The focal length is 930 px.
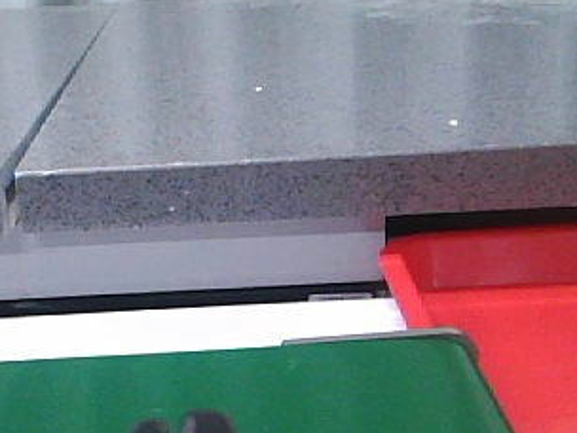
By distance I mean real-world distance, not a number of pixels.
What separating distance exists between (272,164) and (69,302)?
0.16 meters

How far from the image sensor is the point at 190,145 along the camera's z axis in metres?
0.56

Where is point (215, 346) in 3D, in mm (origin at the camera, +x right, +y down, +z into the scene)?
(-41, 74, 527)

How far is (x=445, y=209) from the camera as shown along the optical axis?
1.800 feet

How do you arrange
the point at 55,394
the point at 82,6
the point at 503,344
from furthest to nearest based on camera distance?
the point at 82,6 > the point at 503,344 > the point at 55,394

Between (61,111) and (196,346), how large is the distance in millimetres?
215

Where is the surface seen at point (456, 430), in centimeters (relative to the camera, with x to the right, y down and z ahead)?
(5.8, 7.5, 33.7)

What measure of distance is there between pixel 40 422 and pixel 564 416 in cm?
24.9

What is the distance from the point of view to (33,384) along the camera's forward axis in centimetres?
36.4

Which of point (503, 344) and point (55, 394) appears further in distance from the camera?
point (503, 344)

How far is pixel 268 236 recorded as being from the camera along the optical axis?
22.02 inches

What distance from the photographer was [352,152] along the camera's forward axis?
1.766 feet

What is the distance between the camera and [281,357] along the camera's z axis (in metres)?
0.38

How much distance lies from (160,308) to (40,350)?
83 mm

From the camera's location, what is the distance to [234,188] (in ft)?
1.76

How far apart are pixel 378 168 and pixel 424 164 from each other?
0.082 ft

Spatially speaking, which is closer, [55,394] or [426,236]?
[55,394]

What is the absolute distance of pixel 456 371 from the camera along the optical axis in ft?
1.22

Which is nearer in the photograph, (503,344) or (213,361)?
(213,361)

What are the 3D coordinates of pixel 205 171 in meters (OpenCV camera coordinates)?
(-0.047, -0.025, 0.530)

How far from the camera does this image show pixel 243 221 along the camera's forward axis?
1.789ft

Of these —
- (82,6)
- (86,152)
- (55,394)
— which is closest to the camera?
(55,394)

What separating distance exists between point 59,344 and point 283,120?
7.90 inches
